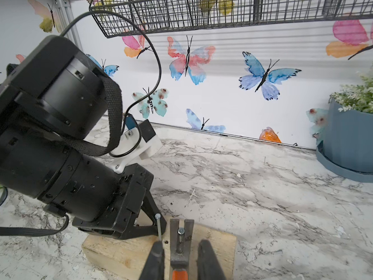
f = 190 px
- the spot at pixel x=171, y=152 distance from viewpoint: 19.5 inches
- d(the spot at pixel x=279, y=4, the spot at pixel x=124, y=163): 17.3 inches
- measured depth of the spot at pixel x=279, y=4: 16.3 inches
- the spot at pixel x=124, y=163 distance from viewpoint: 9.3 inches
